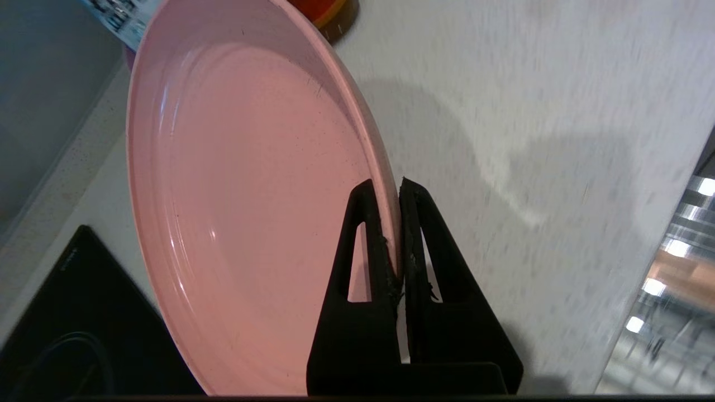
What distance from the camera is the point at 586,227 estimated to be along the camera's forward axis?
0.198 metres

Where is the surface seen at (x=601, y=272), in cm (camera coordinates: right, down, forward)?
(12.7, 3.4, 18.7)

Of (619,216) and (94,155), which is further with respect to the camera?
(94,155)

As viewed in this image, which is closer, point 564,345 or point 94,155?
point 564,345

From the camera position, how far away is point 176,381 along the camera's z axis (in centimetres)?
30.0

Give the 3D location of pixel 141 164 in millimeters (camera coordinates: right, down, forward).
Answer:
(-139, -27, 234)

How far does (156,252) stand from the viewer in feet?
0.775

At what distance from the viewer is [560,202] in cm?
20.9

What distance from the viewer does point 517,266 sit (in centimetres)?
21.0

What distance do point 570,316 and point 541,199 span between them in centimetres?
6.8

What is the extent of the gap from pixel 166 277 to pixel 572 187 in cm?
25.6

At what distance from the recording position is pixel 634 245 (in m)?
0.184

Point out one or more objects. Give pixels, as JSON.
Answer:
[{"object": "salmon-pink plate", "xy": [241, 196]}, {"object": "white countertop", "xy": [531, 140]}]

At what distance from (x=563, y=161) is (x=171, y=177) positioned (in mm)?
245

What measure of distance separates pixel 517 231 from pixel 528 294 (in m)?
0.037

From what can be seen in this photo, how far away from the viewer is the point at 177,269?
23.5cm

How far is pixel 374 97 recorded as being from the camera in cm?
31.4
